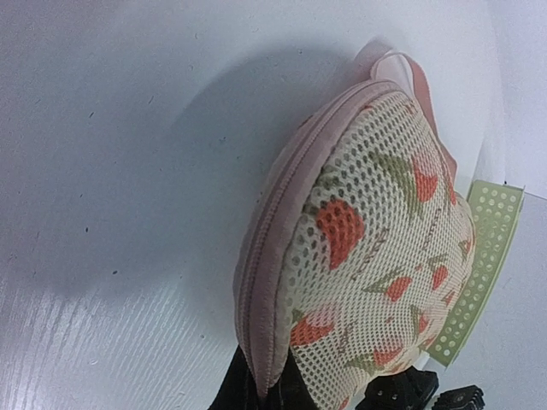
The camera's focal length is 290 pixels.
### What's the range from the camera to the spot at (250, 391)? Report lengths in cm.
approx. 6.5 centimeters

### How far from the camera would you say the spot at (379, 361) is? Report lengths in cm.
approx. 14.4 centimeters

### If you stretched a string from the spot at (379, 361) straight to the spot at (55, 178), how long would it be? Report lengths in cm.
approx. 18.0 centimeters

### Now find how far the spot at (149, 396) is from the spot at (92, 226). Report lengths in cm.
approx. 10.1 centimeters

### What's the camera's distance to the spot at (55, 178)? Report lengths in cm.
approx. 7.6 centimeters

